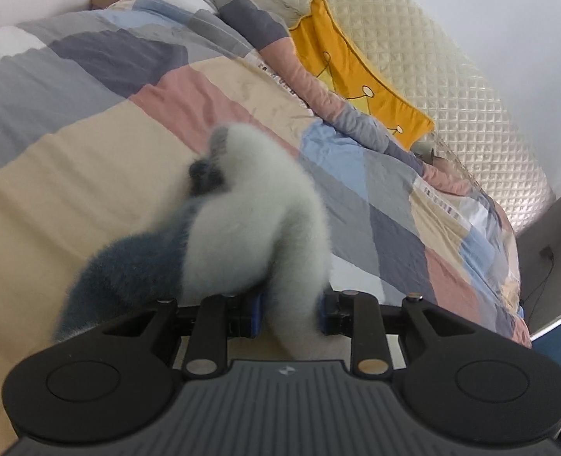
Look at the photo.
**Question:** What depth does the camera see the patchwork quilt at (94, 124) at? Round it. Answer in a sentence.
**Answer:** The patchwork quilt at (94, 124) has a depth from the camera of 24 cm.

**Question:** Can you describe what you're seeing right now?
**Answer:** I see my black gripper at a bunched-up white and dark blue cloth over a bed with a multicoloured patchwork cover, with a yellow pillow and a cream quilted headboard behind.

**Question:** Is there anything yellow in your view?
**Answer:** Yes, there is something yellow near the top of the view.

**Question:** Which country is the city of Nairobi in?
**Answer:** Kenya

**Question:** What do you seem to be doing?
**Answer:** Picking up or moving a cloth on a bed

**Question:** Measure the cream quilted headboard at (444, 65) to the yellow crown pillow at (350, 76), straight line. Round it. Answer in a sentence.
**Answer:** The distance from the cream quilted headboard at (444, 65) to the yellow crown pillow at (350, 76) is 45 cm.

